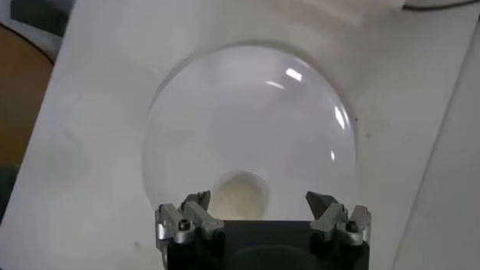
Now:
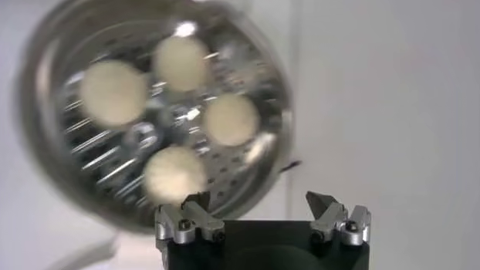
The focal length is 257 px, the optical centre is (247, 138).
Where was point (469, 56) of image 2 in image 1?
out of view
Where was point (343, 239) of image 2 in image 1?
on the gripper
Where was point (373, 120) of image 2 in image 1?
out of view
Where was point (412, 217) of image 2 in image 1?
out of view
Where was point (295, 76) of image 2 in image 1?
out of view
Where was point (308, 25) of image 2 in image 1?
out of view
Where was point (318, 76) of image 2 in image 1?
out of view
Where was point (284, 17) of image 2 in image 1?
out of view
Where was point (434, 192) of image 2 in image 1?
out of view
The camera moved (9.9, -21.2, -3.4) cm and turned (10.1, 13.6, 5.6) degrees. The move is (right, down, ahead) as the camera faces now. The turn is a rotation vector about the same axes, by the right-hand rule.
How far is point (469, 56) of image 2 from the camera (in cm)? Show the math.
In image 1: out of view, so can't triangulate
Estimated depth ≈ 82.3 cm
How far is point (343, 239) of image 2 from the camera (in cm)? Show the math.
In image 1: it moves with the camera, so can't triangulate
Estimated depth ≈ 15.1 cm
